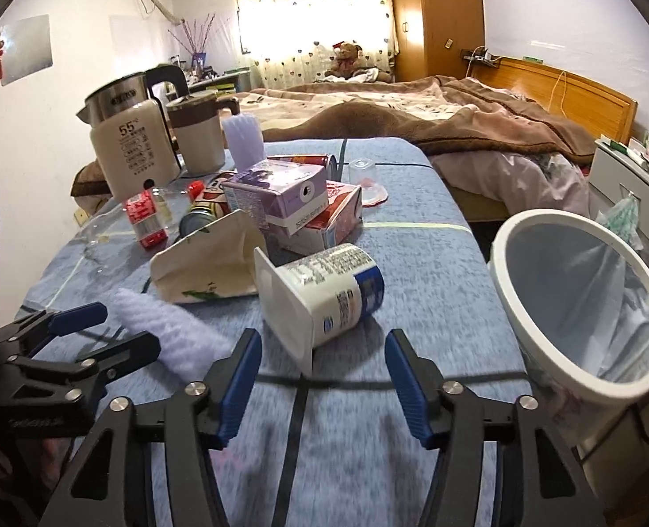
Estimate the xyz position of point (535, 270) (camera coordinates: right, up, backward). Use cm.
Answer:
(26.1, -0.7, -26.1)

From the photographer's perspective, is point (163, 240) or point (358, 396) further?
point (163, 240)

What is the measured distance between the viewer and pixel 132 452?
4.6 centimetres

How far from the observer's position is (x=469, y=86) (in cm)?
128.3

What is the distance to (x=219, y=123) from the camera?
1.259 feet

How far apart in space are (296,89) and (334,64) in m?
1.032

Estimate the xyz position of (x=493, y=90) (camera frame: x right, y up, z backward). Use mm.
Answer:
(1026, 1053, -1168)

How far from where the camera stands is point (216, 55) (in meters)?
1.956

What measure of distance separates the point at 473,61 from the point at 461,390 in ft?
7.586

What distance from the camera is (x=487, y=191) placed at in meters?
0.629

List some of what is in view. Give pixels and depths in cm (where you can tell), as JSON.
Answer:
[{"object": "white bin", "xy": [584, 298]}, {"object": "red carton", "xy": [336, 218], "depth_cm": 21.2}, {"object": "clear cup", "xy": [362, 169]}, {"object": "tipped white yogurt cup", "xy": [323, 293], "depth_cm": 13.7}, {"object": "bed", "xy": [411, 103]}]

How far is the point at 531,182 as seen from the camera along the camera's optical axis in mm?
590

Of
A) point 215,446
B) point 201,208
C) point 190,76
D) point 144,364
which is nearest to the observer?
point 215,446

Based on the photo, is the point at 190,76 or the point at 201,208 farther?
the point at 190,76

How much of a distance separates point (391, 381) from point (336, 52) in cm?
279.5

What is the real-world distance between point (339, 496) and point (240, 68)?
9.679ft

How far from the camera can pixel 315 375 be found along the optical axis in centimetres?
14.9

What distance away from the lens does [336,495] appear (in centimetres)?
9.6
